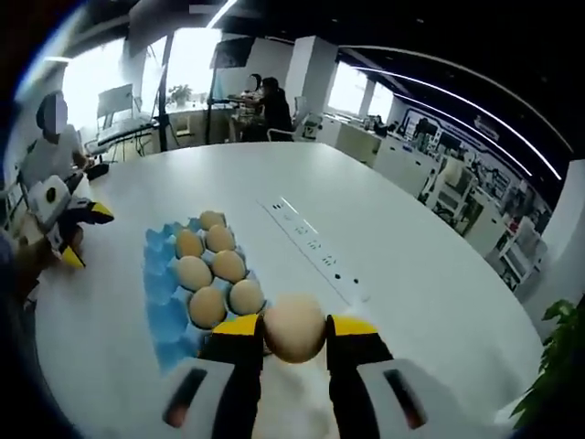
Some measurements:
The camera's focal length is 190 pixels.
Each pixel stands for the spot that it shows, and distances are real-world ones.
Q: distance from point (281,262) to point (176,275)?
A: Approximately 15.9 cm.
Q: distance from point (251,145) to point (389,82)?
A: Approximately 628.3 cm.
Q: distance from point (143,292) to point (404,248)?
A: Approximately 51.3 cm.
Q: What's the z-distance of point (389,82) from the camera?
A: Approximately 421.9 cm.
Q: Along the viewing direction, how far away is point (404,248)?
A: Approximately 40.2 cm.
